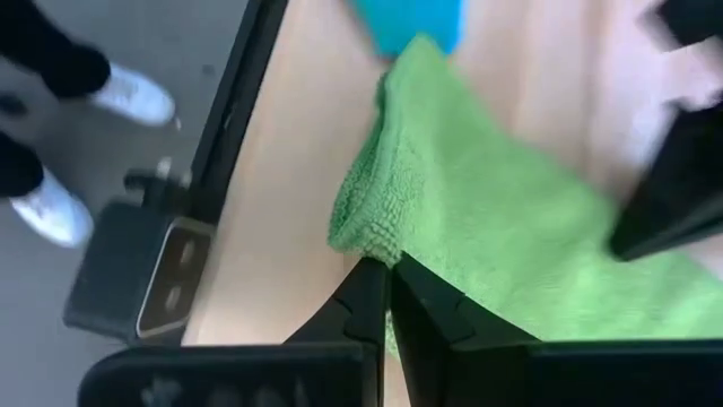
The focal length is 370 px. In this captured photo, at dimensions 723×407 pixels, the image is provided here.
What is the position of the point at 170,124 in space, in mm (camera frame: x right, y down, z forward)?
(-97, -40, 187)

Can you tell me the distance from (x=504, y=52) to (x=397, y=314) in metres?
0.183

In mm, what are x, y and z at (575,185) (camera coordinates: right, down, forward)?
(120, -9, 204)

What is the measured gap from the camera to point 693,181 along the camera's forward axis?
170 mm

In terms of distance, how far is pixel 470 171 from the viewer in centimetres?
19.7

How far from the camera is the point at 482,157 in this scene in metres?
0.200

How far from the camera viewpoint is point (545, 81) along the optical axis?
21.4 cm

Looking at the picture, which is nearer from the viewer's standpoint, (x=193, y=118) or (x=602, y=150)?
(x=193, y=118)

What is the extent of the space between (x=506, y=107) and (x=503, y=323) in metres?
0.172

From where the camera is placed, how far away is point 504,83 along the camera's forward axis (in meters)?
0.211

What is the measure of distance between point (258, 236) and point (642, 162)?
222mm

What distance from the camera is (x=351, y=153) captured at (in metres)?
0.195

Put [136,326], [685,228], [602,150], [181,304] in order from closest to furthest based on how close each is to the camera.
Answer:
1. [136,326]
2. [181,304]
3. [685,228]
4. [602,150]

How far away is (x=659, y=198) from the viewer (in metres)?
0.182

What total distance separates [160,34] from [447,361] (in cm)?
21.4

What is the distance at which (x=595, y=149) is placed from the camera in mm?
211

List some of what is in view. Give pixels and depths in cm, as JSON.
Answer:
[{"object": "green towel", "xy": [364, 231], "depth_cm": 10.6}]

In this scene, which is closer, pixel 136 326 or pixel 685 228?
pixel 136 326
